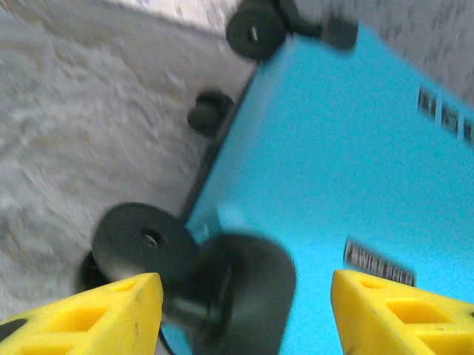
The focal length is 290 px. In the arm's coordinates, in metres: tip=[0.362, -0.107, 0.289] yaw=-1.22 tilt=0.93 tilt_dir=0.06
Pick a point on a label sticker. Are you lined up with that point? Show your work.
Label sticker: at (361, 258)
Going straight down, the gripper lands at: (202, 295)
Offset right in the picture ≈ 0.093 m
Offset up in the picture ≈ 0.021 m
Picture right, in the arm's axes = (cos(yaw), sin(yaw)) = (cos(-1.22), sin(-1.22)) = (0.344, -0.939)
Picture up, in the arm's axes = (-sin(yaw), cos(yaw)) = (0.939, 0.344)
Move = offset right * picture right + offset up * picture up = 0.093 * (0.344, -0.939) + 0.021 * (0.939, 0.344) = (0.052, -0.080) m
Target = tip + move = (0.362, -0.107) + (0.052, -0.080) = (0.414, -0.187) m
Length of the move = sqrt(0.052^2 + (-0.080)^2) = 0.095 m
Lined up (within 0.02 m)? 0.095 >= 0.02, so no
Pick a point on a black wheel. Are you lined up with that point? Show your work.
Black wheel: at (255, 32)
Going straight down, the gripper lands at: (202, 295)
Offset right in the picture ≈ 0.038 m
Offset up in the picture ≈ 0.218 m
Picture right, in the arm's axes = (cos(yaw), sin(yaw)) = (cos(-1.22), sin(-1.22)) = (0.344, -0.939)
Picture up, in the arm's axes = (-sin(yaw), cos(yaw)) = (0.939, 0.344)
Move = offset right * picture right + offset up * picture up = 0.038 * (0.344, -0.939) + 0.218 * (0.939, 0.344) = (0.218, 0.039) m
Target = tip + move = (0.362, -0.107) + (0.218, 0.039) = (0.580, -0.068) m
Length of the move = sqrt(0.218^2 + 0.039^2) = 0.221 m
Lined up (within 0.02 m)? 0.221 >= 0.02, so no
